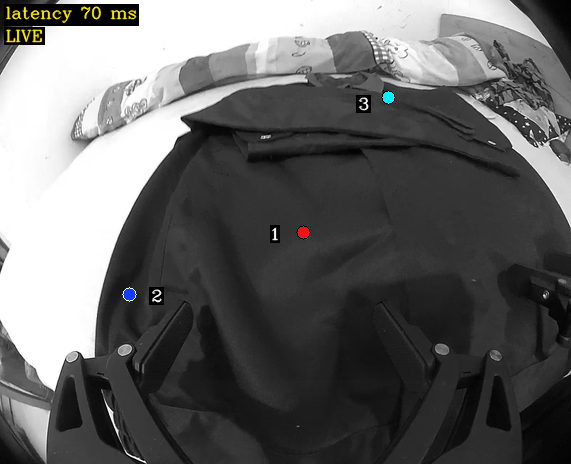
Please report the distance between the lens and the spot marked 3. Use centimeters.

27.4 centimeters

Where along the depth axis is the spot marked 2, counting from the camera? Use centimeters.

12.0 centimeters

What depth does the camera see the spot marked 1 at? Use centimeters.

13.8 centimeters

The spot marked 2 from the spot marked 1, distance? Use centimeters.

12.6 centimeters

